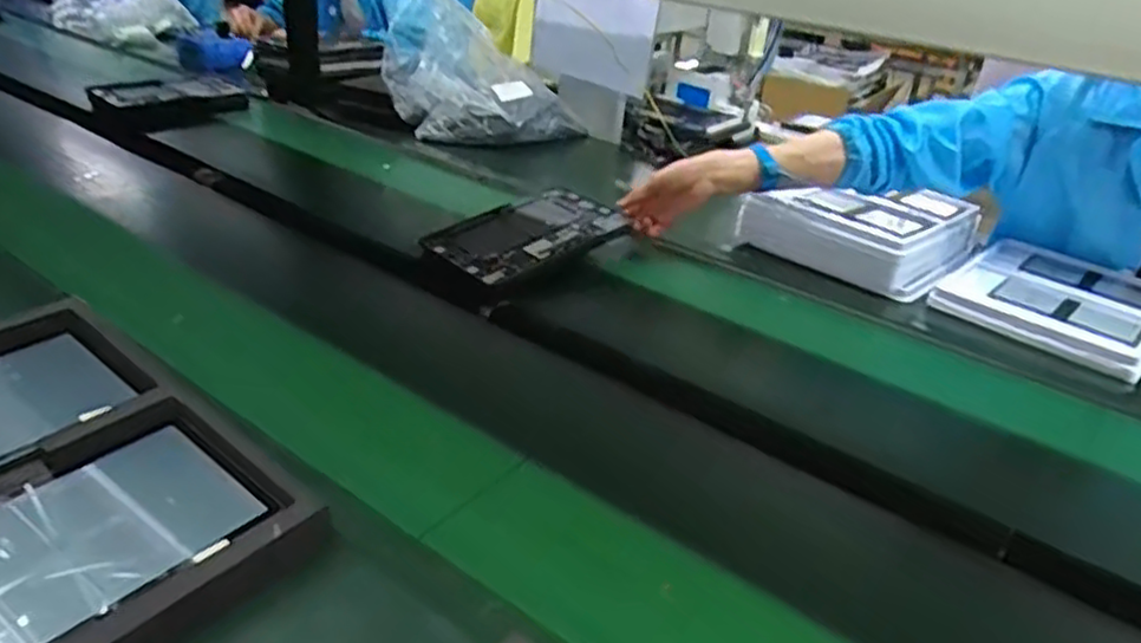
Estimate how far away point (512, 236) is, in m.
1.044
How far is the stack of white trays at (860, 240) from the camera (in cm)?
117.6
